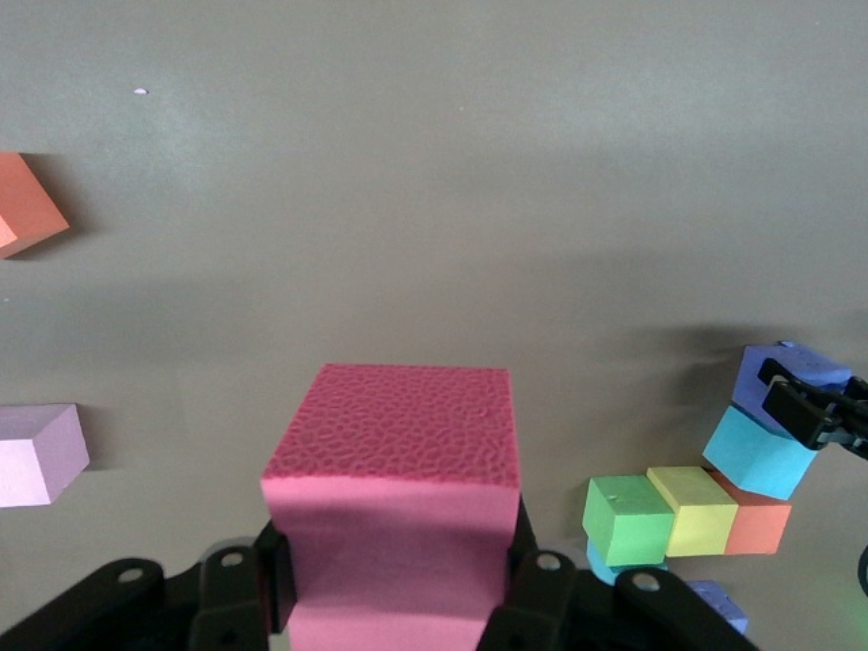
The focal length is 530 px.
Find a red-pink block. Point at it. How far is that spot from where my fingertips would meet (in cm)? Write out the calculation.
Where the fingertips would meet: at (405, 529), depth ~ 16.4 cm
Red-pink block: at (389, 480), depth ~ 11.5 cm
Ahead = object depth - fingertip depth = 11.5 - 16.4 = -4.9 cm
Right of the fingertips ~ 0.0 cm
Down from the fingertips ~ -2.9 cm
Total distance = sqrt(ahead**2 + right**2 + down**2) = sqrt((-4.9)**2 + 0.0**2 + (-2.9)**2) = 5.7 cm
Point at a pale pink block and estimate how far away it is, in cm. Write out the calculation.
Position in the image: (44, 450)
Edge pixels: (44, 406), (44, 503)
Apparent span = 503 - 406 = 97 px
True span ~ 7.9 cm
Depth = focal length * true span / apparent span = 530 * 7.9 / 97 = 43.2 cm
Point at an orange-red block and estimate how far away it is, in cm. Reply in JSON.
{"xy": [31, 217], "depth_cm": 36.5}
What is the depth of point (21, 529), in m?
0.480
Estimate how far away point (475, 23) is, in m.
0.389
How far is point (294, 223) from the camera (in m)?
0.420
